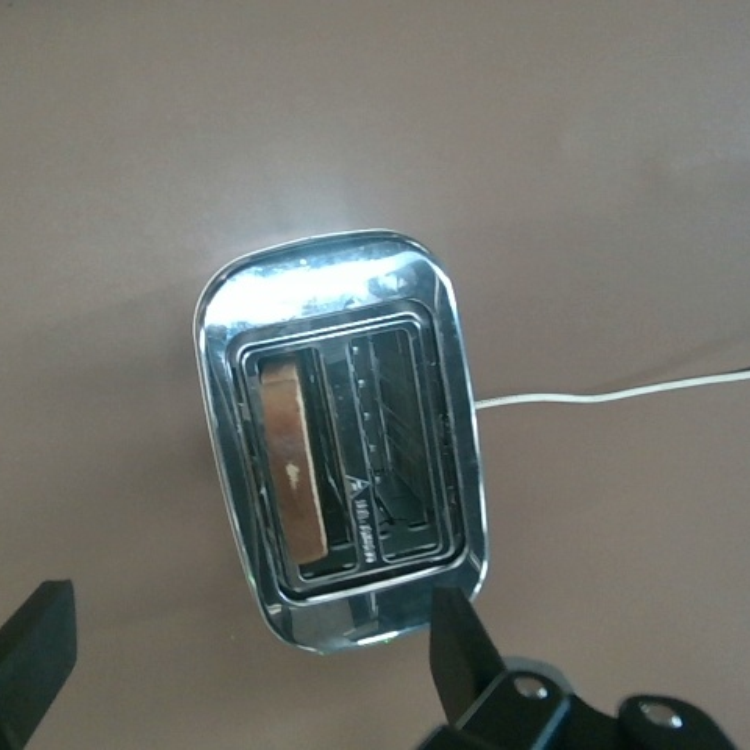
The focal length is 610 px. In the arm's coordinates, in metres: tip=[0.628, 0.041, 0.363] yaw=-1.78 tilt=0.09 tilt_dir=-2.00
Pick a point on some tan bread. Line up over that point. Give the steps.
Tan bread: pixel (286, 430)
Spot straight below the gripper: (249, 439)
Gap right in the image ≈ 0.019 m
Gap up in the image ≈ 0.013 m
Image right, in the arm's axes = (cos(yaw), sin(yaw)) = (cos(-1.78), sin(-1.78)) = (-0.208, -0.978)
Image up, in the arm's axes = (-sin(yaw), cos(yaw)) = (0.978, -0.208)
Move = gap right · image right + gap up · image up = 0.019 · (-0.208, -0.978) + 0.013 · (0.978, -0.208) = (0.009, -0.021) m
Goal = tip + move = (0.628, 0.041) + (0.009, -0.021) = (0.637, 0.020) m
Length of the move = √(0.009² + (-0.021)²) = 0.023 m
Already lined up (within 0.02 m)? 0.023 ≥ 0.02, so no
